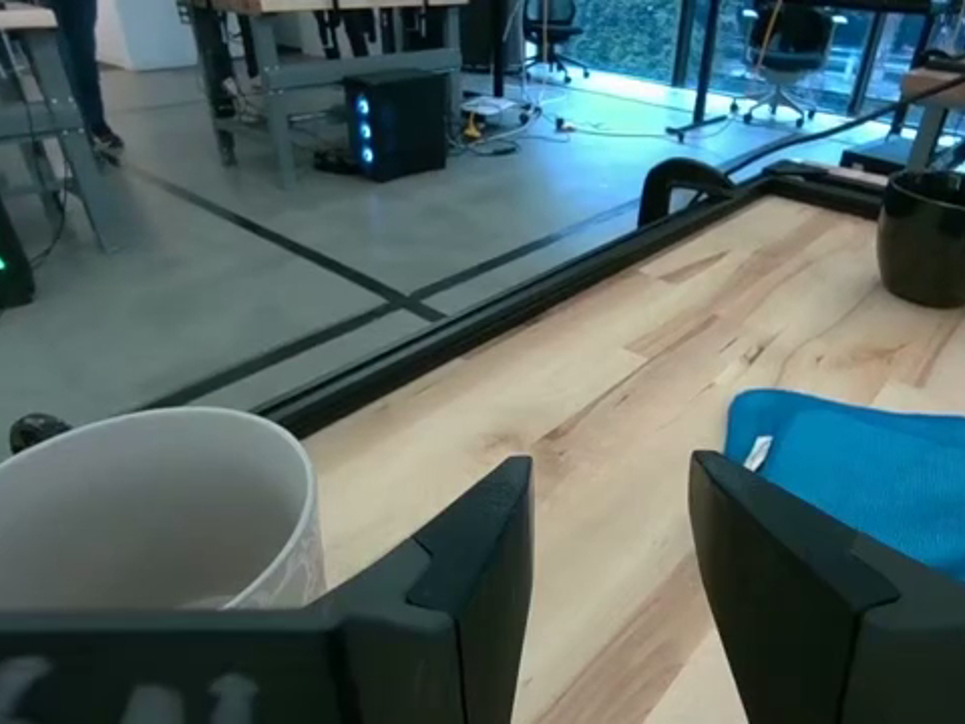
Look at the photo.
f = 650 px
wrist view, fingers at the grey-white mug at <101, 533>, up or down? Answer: From the wrist cam's viewpoint, getting the tool on the grey-white mug at <101, 533> means going down.
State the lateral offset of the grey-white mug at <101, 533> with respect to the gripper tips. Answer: The side-to-side move that centers the gripper on the grey-white mug at <101, 533> is 163 mm to the left.
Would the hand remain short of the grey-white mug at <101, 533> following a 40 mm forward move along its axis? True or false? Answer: true
